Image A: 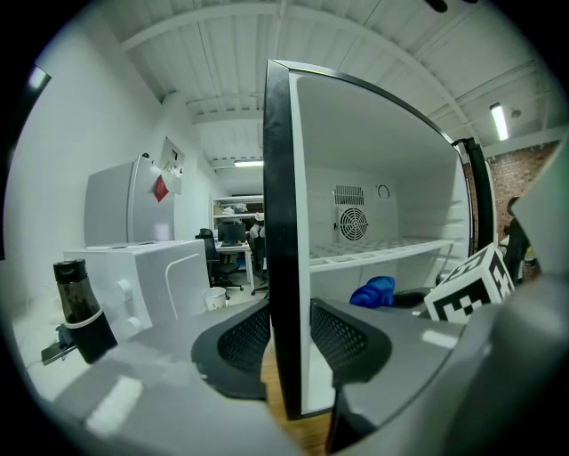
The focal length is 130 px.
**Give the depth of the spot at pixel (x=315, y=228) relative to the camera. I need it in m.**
0.306 m

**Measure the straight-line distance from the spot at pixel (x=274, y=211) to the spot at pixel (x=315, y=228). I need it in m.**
0.227 m

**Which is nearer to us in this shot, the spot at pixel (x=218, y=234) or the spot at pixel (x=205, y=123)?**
the spot at pixel (x=205, y=123)

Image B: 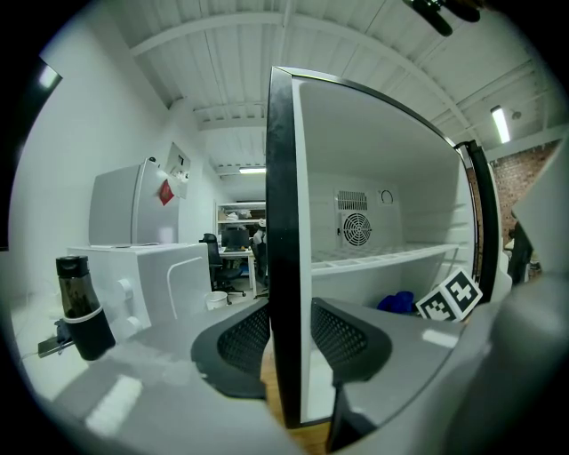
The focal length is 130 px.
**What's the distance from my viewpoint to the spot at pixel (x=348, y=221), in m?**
0.306 m

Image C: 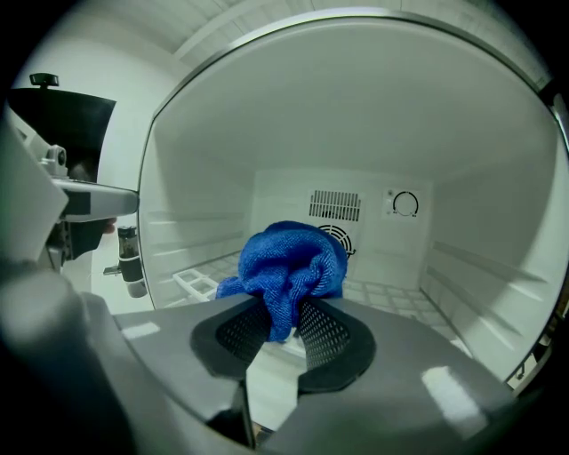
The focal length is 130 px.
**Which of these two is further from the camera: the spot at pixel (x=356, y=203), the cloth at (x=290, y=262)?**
the spot at pixel (x=356, y=203)

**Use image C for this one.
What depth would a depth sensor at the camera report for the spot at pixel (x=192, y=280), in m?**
0.152 m

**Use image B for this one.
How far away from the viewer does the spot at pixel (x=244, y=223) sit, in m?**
3.423 m

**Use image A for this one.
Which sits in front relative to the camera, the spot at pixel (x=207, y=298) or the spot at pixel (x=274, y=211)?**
the spot at pixel (x=274, y=211)

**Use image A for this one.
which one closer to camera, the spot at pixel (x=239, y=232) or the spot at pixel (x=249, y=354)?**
the spot at pixel (x=249, y=354)

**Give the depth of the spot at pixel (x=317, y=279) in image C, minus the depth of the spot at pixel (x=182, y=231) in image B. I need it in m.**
-1.460 m

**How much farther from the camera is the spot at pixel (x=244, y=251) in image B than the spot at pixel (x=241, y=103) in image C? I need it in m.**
2.772 m

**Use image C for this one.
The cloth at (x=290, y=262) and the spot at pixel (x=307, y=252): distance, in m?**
0.014 m

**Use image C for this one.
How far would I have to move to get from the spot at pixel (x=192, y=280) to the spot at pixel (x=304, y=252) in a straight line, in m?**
0.163 m

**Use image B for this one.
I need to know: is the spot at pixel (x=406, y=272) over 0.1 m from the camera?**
yep

